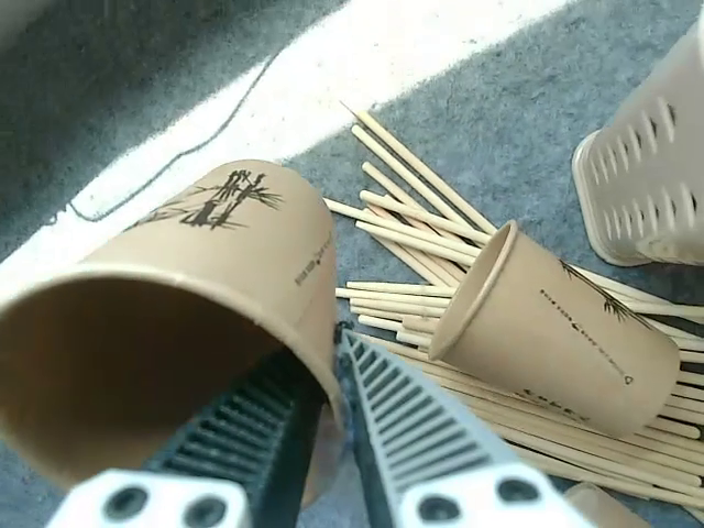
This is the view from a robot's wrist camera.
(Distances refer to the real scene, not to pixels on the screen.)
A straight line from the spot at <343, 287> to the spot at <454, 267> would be 6.8 cm long.
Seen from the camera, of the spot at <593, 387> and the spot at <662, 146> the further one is the spot at <593, 387>.
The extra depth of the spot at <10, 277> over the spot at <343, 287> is 6.3 cm.
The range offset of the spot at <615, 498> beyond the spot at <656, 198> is 9.1 cm.
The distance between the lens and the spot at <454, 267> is 28.3 cm.
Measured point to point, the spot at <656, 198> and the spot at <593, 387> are 8.0 cm apart.
